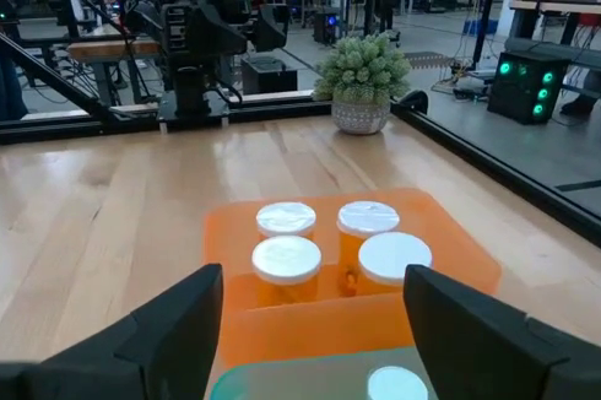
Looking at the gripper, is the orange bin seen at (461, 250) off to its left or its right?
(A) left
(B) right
B
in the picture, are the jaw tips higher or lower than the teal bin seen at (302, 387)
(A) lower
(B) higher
B
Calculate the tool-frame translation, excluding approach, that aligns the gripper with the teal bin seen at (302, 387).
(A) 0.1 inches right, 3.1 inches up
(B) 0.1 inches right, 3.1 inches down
B
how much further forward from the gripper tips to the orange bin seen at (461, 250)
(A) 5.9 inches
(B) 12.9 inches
A
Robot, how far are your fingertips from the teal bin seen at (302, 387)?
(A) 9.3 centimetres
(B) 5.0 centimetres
A
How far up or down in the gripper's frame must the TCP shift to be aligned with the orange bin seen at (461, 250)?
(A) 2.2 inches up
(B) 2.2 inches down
B
